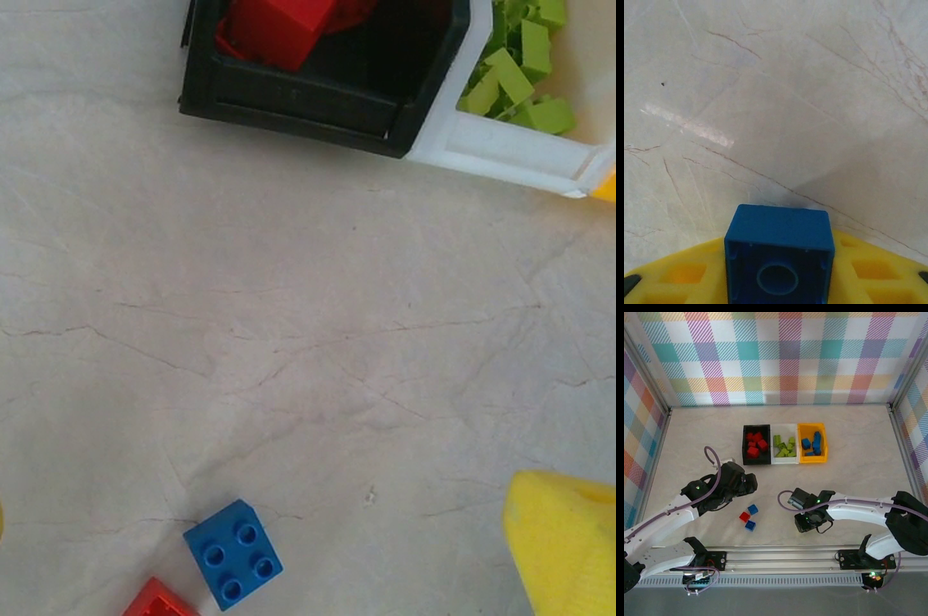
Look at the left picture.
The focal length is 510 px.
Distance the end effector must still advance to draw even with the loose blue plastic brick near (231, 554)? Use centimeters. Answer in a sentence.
The axial distance from the jaws to the loose blue plastic brick near (231, 554) is 7.8 cm.
